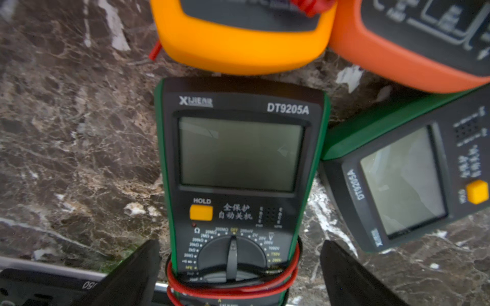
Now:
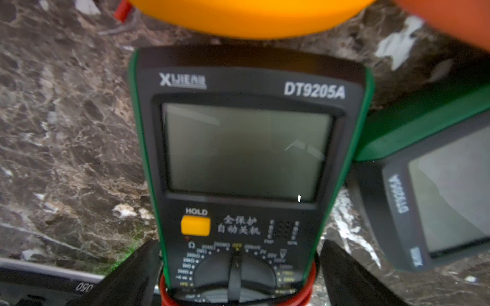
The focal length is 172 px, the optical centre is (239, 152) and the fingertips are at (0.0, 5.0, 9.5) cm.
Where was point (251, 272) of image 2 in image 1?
[246, 254]
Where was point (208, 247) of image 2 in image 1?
[210, 232]
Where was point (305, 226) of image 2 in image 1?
[287, 211]
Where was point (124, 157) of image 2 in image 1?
[139, 160]
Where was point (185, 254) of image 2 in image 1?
[191, 239]
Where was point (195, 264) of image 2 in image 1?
[199, 248]
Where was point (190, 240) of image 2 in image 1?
[196, 226]
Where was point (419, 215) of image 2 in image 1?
[373, 201]
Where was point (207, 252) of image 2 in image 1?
[210, 237]
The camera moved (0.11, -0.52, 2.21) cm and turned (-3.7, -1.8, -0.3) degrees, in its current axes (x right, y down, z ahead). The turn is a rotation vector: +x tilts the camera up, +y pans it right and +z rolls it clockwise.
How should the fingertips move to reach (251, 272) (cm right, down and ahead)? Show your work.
Same point in image 1: (246, 254)
Lens distortion: small
With the camera's turn undone = (246, 254) rotated by (3.7, 1.8, 0.3) degrees = (251, 240)
Shift in y = 240 - 272 = -32 px
Pixels from centre = 240 - 152 = 88 px
Depth = (focal length × move down - pixels from centre × move ahead) / shift = (172 × (-0.52) - 88 × 2.21) / (-32) = (-89.44 - 194.48) / (-32) = -283.92 / (-32) = 8.9 cm
Right of the camera ≈ 0.7 cm
Down from the camera ≈ 5.8 cm
Offset = (right, down, depth) - fingertips = (0.7, 5.8, 8.9) - (0.0, 5.0, 9.5) = (0.7, 0.8, -0.6) cm
Would closing now pinch that exact spot? yes
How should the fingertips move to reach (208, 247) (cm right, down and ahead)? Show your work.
Same point in image 1: (210, 232)
Lens distortion: small
With the camera's turn undone = (210, 232) rotated by (3.7, 1.8, 0.3) degrees = (216, 218)
Shift in y = 218 - 247 = -29 px
Pixels from centre = 218 - 152 = 66 px
Depth = (focal length × move down - pixels from centre × move ahead) / shift = (172 × (-0.52) - 66 × 2.21) / (-29) = (-89.44 - 145.86) / (-29) = -235.3 / (-29) = 8.1 cm
Right of the camera ≈ -1.5 cm
Down from the camera ≈ 4.2 cm
Offset = (right, down, depth) - fingertips = (-1.5, 4.2, 8.1) - (0.0, 5.0, 9.5) = (-1.5, -0.8, -1.4) cm
Would closing now pinch that exact spot? maybe
